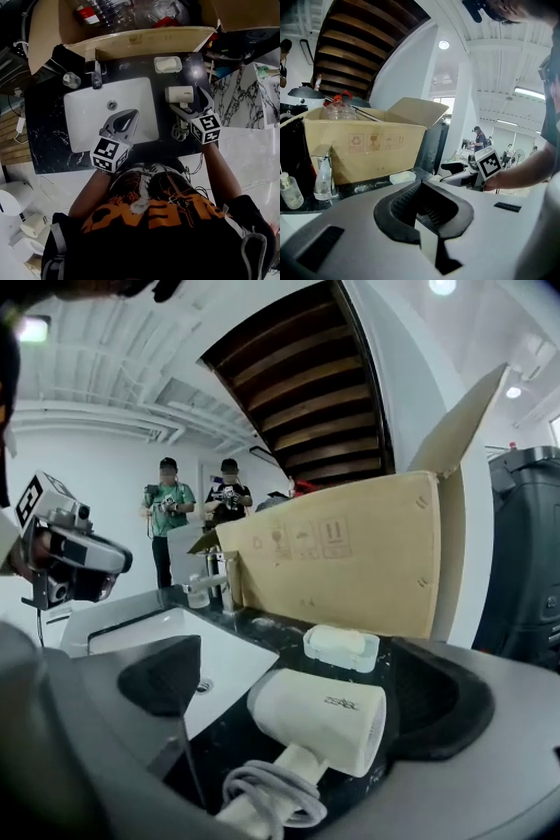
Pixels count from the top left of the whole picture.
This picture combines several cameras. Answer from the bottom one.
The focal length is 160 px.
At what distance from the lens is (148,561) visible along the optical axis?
74.83 inches

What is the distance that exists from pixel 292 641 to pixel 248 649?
0.293ft

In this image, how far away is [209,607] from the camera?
490 mm

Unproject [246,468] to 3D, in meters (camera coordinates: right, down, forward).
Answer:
(-0.686, -1.809, 3.012)

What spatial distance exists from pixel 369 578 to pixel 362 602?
0.055 meters

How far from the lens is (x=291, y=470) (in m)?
2.182

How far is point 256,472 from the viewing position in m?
3.185

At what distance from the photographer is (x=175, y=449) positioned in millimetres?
2068

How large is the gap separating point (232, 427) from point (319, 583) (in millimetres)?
2850

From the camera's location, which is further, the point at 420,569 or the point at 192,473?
the point at 192,473

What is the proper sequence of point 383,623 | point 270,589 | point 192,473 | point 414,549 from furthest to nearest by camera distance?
point 192,473, point 270,589, point 383,623, point 414,549

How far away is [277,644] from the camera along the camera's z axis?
0.307m

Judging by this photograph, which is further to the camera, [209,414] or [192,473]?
[192,473]

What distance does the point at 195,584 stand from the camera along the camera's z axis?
1.167 ft

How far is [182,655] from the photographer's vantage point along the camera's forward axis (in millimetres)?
66

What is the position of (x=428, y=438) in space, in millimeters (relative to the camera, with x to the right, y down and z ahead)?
(510, -424, 361)

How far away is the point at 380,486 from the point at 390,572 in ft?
0.448

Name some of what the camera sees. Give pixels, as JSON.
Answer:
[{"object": "hair dryer", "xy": [321, 718]}]
